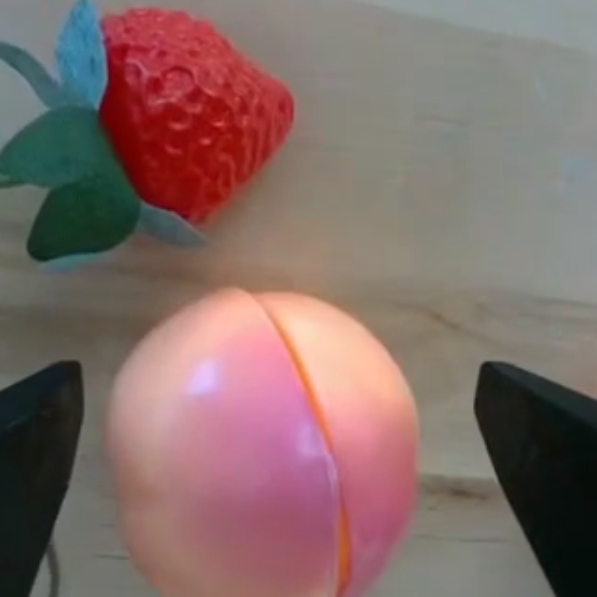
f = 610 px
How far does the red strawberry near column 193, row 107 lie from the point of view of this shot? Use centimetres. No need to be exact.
8 centimetres
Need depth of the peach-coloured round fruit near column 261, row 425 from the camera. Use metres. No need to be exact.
0.09 metres
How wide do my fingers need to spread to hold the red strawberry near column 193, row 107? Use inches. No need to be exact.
1 inch
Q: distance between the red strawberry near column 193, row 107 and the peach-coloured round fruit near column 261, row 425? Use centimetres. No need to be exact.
4 centimetres
